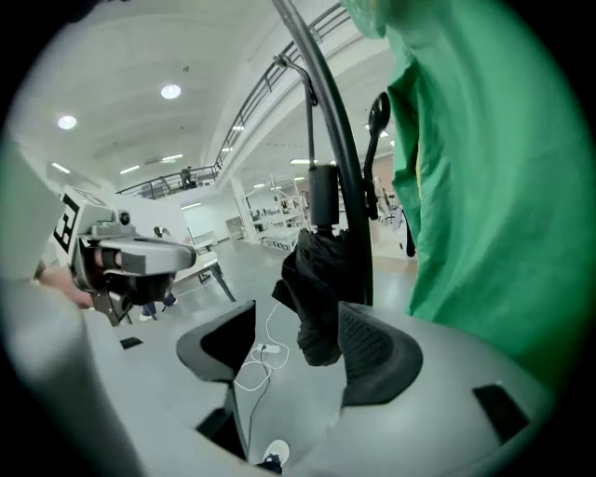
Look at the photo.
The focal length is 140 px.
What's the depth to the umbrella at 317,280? approx. 12.6 cm
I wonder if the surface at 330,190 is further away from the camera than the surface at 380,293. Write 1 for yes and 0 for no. 0
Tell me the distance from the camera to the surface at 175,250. approx. 11.4 cm
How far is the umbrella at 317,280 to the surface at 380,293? approx. 173.0 cm
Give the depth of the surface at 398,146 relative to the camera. approx. 19.9 cm
